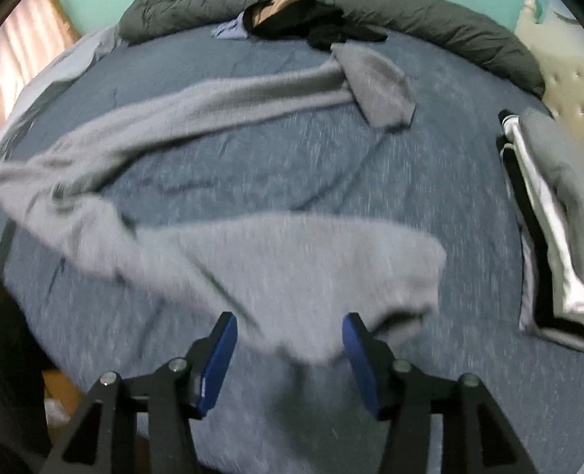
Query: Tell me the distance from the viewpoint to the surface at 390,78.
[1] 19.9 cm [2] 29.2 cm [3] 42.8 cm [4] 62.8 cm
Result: [2]
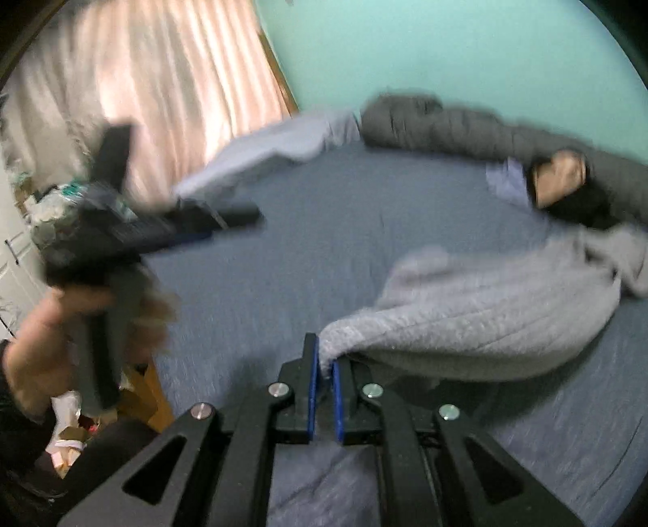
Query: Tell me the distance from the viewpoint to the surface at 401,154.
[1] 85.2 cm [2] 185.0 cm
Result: [1]
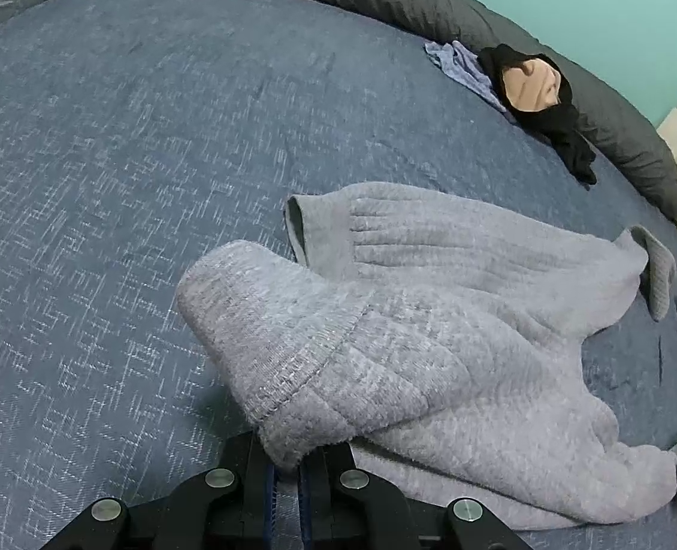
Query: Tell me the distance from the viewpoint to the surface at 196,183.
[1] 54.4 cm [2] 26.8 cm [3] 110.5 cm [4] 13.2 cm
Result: [2]
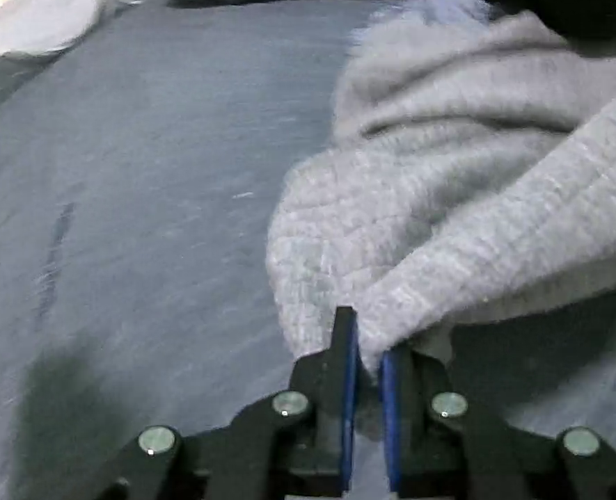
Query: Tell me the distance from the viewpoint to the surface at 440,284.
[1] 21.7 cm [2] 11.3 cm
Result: [2]
